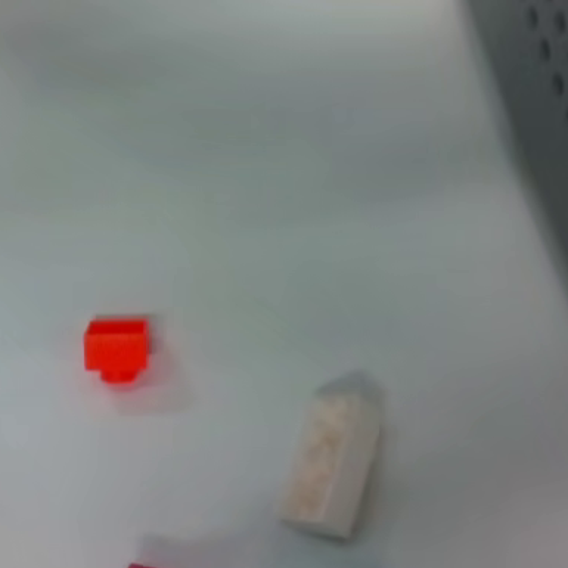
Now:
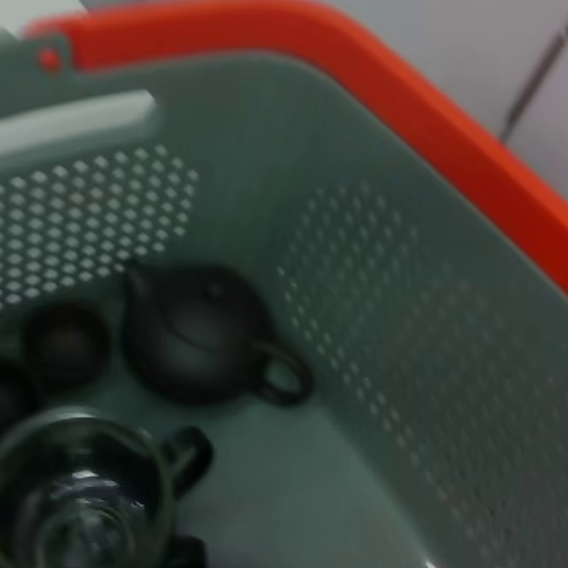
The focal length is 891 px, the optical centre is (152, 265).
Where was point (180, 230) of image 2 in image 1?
out of view
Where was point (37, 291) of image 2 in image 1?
out of view
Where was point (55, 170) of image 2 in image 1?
out of view
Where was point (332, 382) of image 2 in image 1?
out of view
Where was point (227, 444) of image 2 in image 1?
out of view
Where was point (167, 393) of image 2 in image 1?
out of view
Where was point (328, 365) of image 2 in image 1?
out of view
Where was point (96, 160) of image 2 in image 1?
out of view
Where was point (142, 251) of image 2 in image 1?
out of view
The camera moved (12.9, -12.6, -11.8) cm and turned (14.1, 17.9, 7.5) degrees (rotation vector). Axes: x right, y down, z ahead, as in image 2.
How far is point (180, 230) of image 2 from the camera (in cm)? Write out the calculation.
Same point in image 1: out of view, so can't triangulate
Estimated depth: about 46.8 cm
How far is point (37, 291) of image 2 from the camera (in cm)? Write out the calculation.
Same point in image 1: out of view, so can't triangulate
Estimated depth: about 45.6 cm
